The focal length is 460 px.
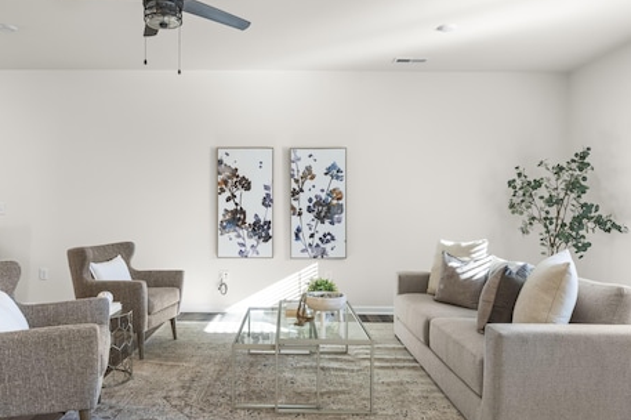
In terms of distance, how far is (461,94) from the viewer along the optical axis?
17.1 feet

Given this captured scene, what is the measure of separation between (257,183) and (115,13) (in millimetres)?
2138

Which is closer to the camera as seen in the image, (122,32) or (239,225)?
(122,32)

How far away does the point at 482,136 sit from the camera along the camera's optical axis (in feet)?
17.1

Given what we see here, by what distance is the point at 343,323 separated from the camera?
300 cm

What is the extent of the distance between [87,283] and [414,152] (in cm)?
352

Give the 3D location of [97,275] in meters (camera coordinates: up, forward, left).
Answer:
(-0.51, 3.47, 1.70)

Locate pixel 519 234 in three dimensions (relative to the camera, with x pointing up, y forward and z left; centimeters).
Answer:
(-27, 521, -222)

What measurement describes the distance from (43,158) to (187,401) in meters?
3.61

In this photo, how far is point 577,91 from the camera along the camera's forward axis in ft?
16.8

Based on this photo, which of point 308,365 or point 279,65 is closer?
point 308,365

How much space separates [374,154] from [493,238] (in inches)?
62.7

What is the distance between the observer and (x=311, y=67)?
16.1 feet

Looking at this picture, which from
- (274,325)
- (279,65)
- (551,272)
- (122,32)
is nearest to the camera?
(551,272)

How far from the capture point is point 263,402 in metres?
2.60

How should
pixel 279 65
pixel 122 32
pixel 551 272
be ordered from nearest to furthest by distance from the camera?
1. pixel 551 272
2. pixel 122 32
3. pixel 279 65

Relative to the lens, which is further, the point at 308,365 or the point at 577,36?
the point at 577,36

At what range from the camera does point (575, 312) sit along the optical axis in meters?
2.45

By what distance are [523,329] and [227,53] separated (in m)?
3.56

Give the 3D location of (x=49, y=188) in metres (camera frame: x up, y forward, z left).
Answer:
(0.23, 4.89, 2.94)

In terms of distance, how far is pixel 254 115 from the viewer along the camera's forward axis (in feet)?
16.5

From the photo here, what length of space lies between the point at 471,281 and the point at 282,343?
160cm

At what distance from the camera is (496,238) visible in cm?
519
